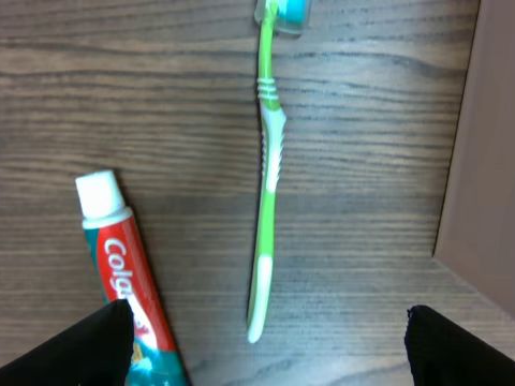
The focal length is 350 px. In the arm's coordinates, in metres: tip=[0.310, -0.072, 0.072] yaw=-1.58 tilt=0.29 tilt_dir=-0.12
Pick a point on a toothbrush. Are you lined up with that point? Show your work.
Toothbrush: pixel (273, 113)
Spot straight below the gripper: (265, 237)
Offset right in the image ≈ 0.003 m
Offset up in the image ≈ 0.059 m
Image right, in the arm's axes = (cos(yaw), sin(yaw)) = (cos(-1.58), sin(-1.58)) = (-0.009, -1.000)
Image up, in the arm's axes = (-sin(yaw), cos(yaw)) = (1.000, -0.009)
Move = offset right · image right + offset up · image up = 0.003 · (-0.009, -1.000) + 0.059 · (1.000, -0.009) = (0.059, -0.004) m
New position = tip + move = (0.310, -0.072) + (0.059, -0.004) = (0.369, -0.076) m
Length of the move = √(0.059² + (-0.004)²) = 0.059 m
Lined up (within 0.02 m)? 0.059 ≥ 0.02, so no
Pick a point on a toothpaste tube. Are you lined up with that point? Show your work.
Toothpaste tube: pixel (117, 253)
Spot straight below the gripper: (265, 237)
Offset right in the image ≈ -0.067 m
Offset up in the image ≈ -0.004 m
Image right, in the arm's axes = (cos(yaw), sin(yaw)) = (cos(-1.58), sin(-1.58)) = (-0.009, -1.000)
Image up, in the arm's axes = (-sin(yaw), cos(yaw)) = (1.000, -0.009)
Move = offset right · image right + offset up · image up = -0.067 · (-0.009, -1.000) + (-0.004) · (1.000, -0.009) = (-0.003, 0.067) m
New position = tip + move = (0.310, -0.072) + (-0.003, 0.067) = (0.307, -0.005) m
Length of the move = √((-0.003)² + 0.067²) = 0.067 m
Lined up (within 0.02 m)? 0.067 ≥ 0.02, so no
